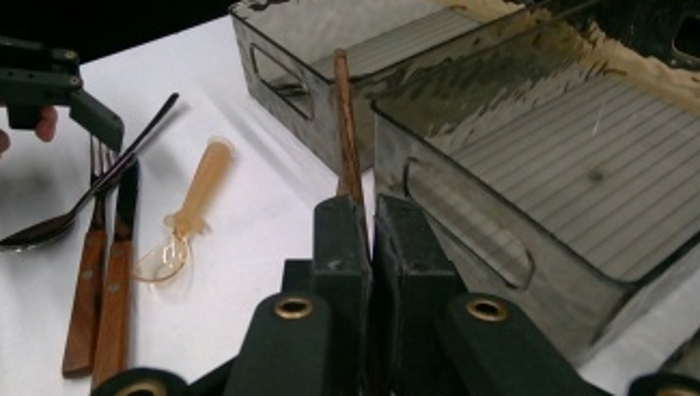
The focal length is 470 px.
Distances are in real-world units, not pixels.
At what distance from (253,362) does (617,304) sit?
17.0 cm

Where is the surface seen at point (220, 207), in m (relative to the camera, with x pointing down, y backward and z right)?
(0.006, -0.312, -0.088)

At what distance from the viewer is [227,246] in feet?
0.949

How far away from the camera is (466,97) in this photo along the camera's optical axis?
0.314 metres

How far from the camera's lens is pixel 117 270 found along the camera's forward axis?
0.873 feet

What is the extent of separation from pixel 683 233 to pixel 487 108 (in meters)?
0.137

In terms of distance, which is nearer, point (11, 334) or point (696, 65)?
point (11, 334)

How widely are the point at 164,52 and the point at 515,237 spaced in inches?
15.71

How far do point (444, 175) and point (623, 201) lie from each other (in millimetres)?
142

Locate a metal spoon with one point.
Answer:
[91,192]

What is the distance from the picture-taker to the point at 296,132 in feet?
1.171

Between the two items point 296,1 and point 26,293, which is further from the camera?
point 296,1

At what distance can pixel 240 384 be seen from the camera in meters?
0.053

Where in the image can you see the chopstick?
[341, 110]

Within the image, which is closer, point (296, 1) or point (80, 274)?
point (80, 274)

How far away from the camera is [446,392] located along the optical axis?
0.237ft

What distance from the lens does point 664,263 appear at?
0.178 meters

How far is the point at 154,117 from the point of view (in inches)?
15.41

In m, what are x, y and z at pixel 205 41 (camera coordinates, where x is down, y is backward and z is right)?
(-0.164, -0.480, -0.152)
